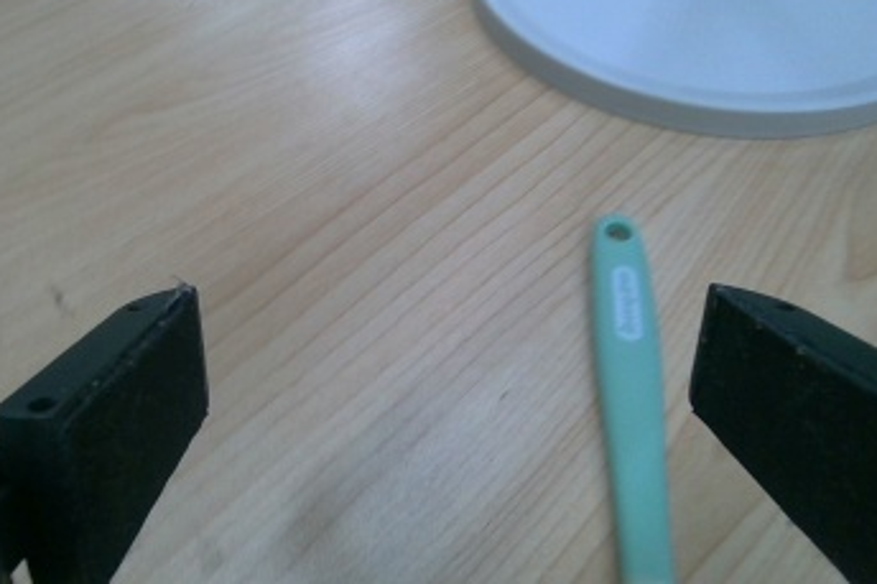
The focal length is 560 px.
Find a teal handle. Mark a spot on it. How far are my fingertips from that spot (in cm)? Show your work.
Where the fingertips would meet: at (435, 315), depth ≈ 11.4 cm
Teal handle: at (625, 317), depth ≈ 15.7 cm
Forward = object depth - fingertip depth = 15.7 - 11.4 = 4.3 cm
Right of the fingertips ≈ 5.8 cm
Down from the fingertips ≈ 0.4 cm
Straight-line distance = √(forward² + right² + down²) = √(4.3² + 5.8² + 0.4²) = 7.2 cm
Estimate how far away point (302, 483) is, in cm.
14.5
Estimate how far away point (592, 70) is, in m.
0.21
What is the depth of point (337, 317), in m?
0.17
